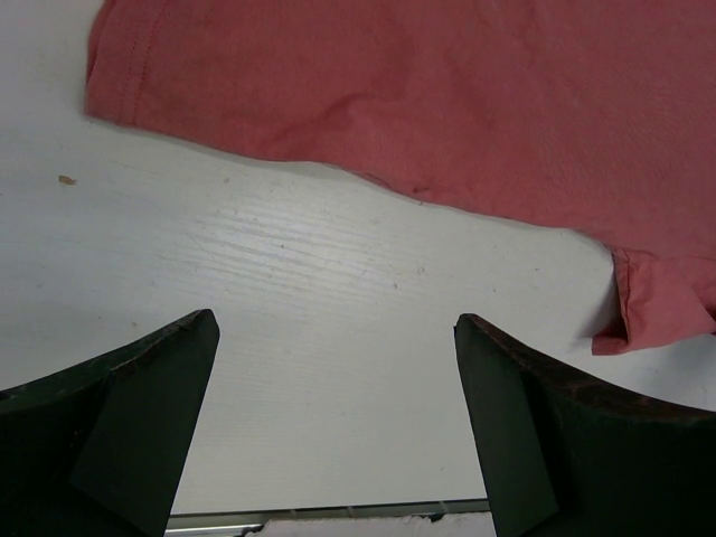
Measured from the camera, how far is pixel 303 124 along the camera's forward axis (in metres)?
0.22

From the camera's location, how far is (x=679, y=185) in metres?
0.34

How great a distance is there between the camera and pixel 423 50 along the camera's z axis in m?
0.23

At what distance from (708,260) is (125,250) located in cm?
45.7

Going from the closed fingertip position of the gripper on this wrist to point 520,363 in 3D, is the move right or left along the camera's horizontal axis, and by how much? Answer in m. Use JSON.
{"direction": "right", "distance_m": 0.043}

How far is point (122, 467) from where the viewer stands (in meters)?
0.09

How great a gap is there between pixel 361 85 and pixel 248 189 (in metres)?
0.08

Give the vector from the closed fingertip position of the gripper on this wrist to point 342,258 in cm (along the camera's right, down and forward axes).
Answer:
(0.1, -2.5, 11.4)

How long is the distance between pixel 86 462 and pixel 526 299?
0.31 metres

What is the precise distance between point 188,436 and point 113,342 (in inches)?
5.29

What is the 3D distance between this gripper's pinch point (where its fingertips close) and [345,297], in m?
0.12

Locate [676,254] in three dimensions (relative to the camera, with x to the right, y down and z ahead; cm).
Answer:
(27.3, -1.5, 36.3)

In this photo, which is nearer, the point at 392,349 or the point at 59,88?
the point at 59,88

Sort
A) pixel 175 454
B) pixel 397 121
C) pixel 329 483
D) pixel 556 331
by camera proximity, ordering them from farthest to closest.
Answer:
pixel 556 331, pixel 329 483, pixel 397 121, pixel 175 454

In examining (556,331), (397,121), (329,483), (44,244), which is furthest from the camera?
(556,331)

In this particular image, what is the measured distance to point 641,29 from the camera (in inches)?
10.67

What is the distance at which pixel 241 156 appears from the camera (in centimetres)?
22.1

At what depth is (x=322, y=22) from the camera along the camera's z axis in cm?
20.9

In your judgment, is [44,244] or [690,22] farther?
[690,22]

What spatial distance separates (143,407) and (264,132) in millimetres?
154

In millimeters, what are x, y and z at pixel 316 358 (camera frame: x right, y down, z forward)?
(-22, 55, 284)

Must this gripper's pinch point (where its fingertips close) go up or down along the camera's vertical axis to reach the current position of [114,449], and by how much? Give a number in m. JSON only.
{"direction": "down", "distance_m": 0.019}

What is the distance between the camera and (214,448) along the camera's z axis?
0.929ft

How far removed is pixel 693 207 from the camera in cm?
35.0

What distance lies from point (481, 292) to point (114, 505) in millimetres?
266

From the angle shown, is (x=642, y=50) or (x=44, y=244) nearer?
(x=44, y=244)

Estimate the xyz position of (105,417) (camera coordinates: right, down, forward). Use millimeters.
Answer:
(-47, 28, 85)
